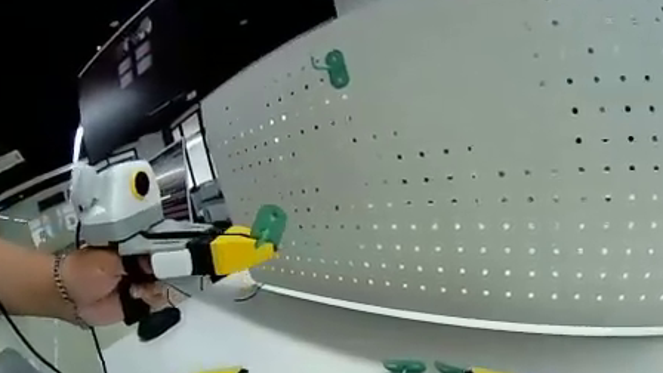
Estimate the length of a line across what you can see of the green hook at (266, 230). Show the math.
Actual size ≈ 3.2 cm
Opposite edges: (262, 244), (276, 205)
Size in the image = √((276 − 262)² + (244 − 205)²) = 41 px
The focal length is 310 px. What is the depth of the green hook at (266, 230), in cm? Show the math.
Depth = focal length × actual size / size in the image = 310 × 3.2 / 41 = 24.2 cm
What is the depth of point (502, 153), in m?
0.257
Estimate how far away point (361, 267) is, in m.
0.412
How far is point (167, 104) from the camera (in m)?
0.627
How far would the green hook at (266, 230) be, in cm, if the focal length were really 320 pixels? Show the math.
Depth = focal length × actual size / size in the image = 320 × 3.2 / 41 = 25.0 cm
